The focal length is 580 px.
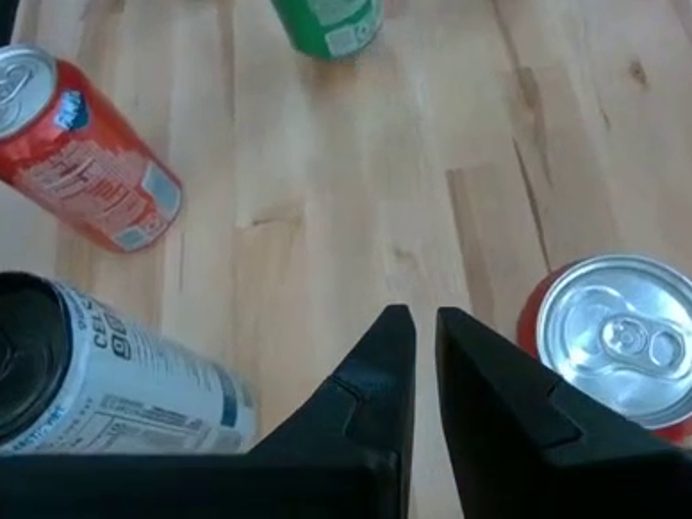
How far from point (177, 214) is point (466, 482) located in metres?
0.32

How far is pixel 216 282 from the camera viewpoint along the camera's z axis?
348 mm

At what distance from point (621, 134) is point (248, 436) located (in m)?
0.27

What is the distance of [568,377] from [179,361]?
0.480 ft

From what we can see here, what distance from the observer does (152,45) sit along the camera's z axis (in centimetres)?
43.8

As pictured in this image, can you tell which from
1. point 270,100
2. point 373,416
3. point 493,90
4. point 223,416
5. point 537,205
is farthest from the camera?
point 270,100

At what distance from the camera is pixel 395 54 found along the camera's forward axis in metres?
0.39

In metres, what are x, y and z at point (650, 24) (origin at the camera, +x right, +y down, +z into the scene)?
(0.194, -0.150, 0.351)

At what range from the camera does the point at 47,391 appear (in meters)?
0.17

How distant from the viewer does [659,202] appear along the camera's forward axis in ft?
1.01

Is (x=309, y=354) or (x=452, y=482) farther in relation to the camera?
(x=309, y=354)

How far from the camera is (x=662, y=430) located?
0.526 feet

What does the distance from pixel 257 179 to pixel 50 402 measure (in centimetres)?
22.2

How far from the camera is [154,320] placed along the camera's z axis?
1.141 ft

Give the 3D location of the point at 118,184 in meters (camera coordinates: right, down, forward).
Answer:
(-0.119, -0.040, 0.313)

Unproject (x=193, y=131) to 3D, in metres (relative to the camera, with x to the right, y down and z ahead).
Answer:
(-0.102, -0.087, 0.397)

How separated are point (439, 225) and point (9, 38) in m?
0.39

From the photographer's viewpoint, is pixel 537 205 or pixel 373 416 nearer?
pixel 373 416

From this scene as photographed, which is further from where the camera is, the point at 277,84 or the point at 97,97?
the point at 277,84

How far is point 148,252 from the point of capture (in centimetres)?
36.7

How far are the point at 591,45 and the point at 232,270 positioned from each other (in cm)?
26.4

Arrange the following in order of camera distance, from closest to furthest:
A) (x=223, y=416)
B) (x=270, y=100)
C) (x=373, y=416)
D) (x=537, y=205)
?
(x=373, y=416) → (x=223, y=416) → (x=537, y=205) → (x=270, y=100)

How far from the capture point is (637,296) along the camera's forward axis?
174 millimetres
